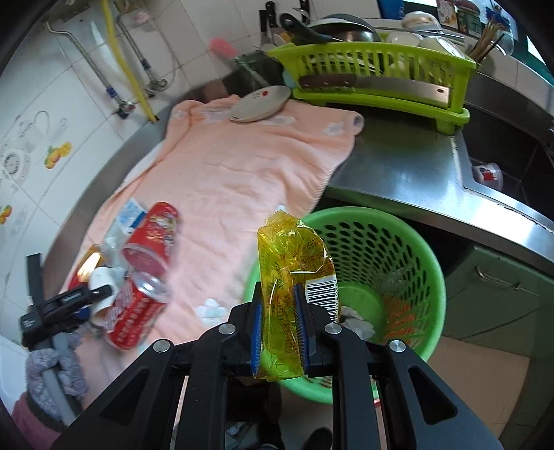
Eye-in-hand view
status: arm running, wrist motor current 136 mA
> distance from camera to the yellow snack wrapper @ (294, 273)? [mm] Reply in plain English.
126 mm.
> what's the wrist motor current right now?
136 mA
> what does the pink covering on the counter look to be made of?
fabric
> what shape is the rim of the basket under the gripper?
The rim is round.
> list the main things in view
cans, wrapper, green baskets, cloth, plate, sink
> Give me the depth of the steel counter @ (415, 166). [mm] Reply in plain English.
Estimated at 279 mm.
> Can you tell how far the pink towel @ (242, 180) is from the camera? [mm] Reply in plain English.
That's 358 mm.
